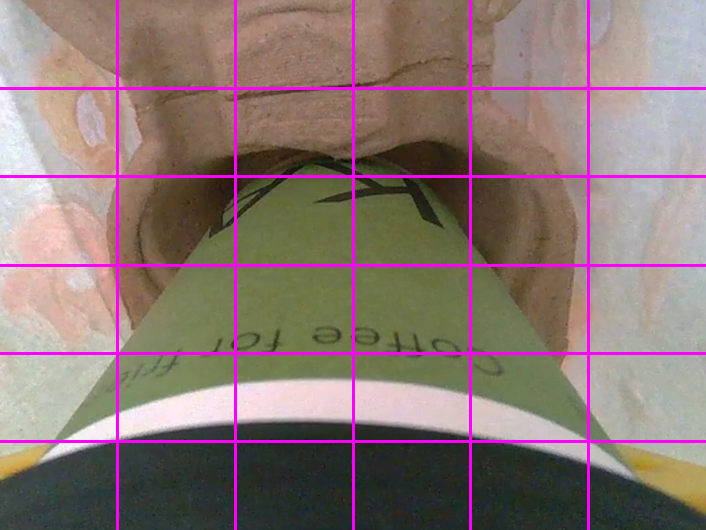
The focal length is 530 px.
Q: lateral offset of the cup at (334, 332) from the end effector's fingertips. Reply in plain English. Approximately 1 mm right.
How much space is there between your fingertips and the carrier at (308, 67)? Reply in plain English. The fingertips are 73 mm from the carrier at (308, 67).
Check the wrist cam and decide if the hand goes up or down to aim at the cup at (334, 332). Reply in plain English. That's a move up.
